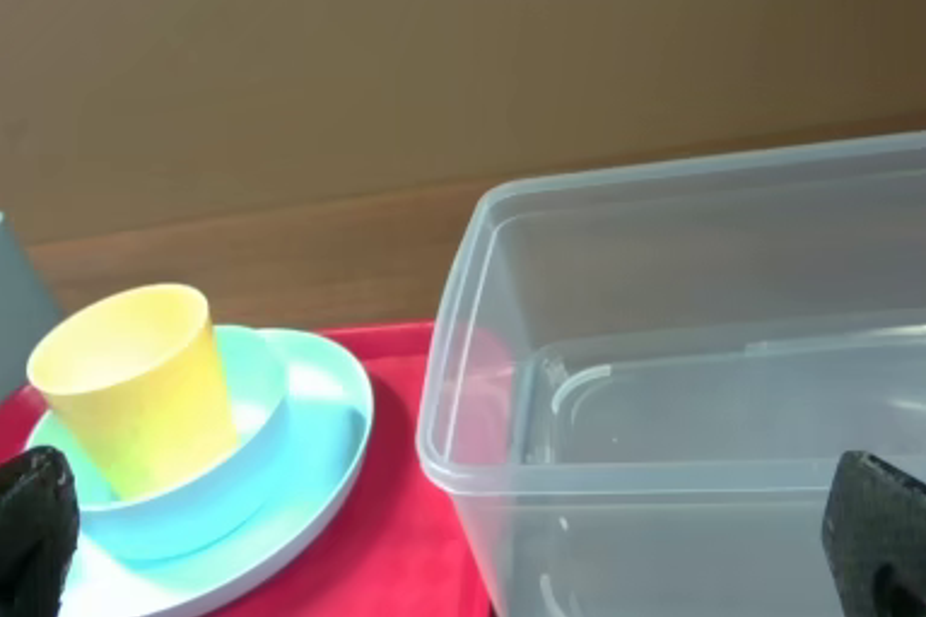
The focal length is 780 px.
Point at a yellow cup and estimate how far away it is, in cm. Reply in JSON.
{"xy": [129, 379], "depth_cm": 29.7}
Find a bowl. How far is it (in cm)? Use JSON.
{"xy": [160, 526], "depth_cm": 30.1}
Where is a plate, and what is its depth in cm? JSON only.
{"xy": [124, 596], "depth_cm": 30.4}
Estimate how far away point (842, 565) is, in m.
0.091
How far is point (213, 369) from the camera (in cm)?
32.3
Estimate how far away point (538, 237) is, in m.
0.363
